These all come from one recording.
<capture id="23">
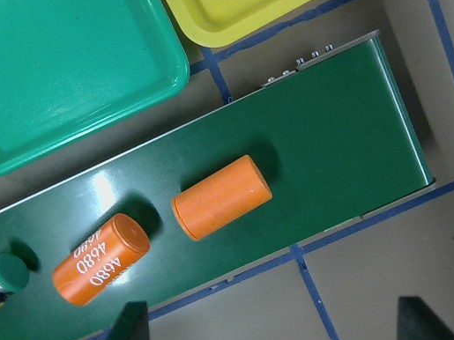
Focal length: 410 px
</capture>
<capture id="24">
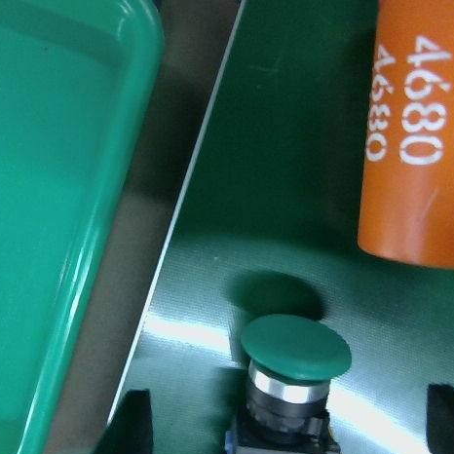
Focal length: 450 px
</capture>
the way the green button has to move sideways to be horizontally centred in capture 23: right.
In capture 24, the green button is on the right.
